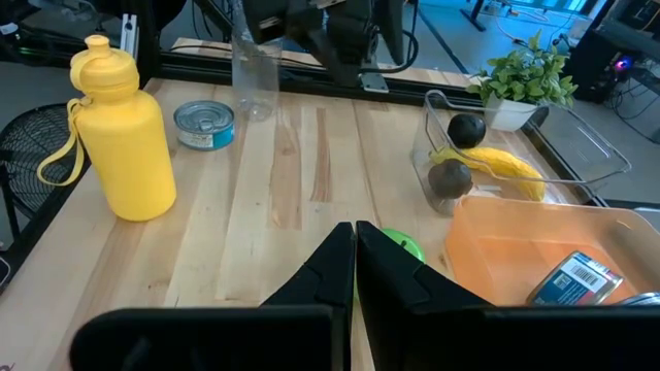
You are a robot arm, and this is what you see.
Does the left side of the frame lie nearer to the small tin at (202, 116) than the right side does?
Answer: yes
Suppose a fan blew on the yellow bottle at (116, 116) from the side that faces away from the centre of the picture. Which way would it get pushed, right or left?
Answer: right
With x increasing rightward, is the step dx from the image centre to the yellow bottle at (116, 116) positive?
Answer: no
